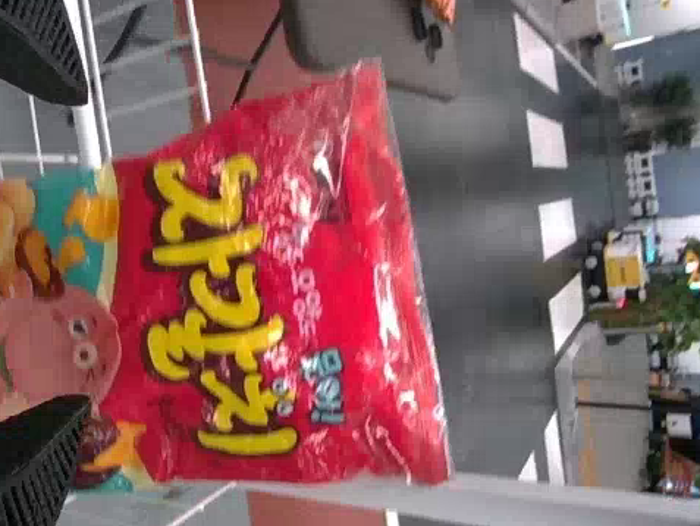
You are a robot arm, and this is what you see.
Prompt: What's the camera's distance to the surface at <275, 105>? [centimeters]
Response: 24.2 cm

Prompt: Estimate the distance from the camera to the surface at <376, 41>. [centimeters]
Response: 110.5 cm

Prompt: Quick one: depth of the surface at <281, 387>? [centimeters]
Response: 22.7 cm

Prompt: What's the extra depth of the surface at <473, 179> beyond the surface at <388, 35>? [centimeters]
Response: 284.3 cm

Prompt: So is the surface at <137, 229> further from the camera than 30 cm, would you say? Reply YES or NO.
Response: NO

Prompt: What is the distance between the camera and the surface at <523, 282>? [centimeters]
Response: 476.0 cm

Prompt: Checking: how far is the surface at <275, 105> from the surface at <376, 41>? [centimeters]
Response: 93.8 cm

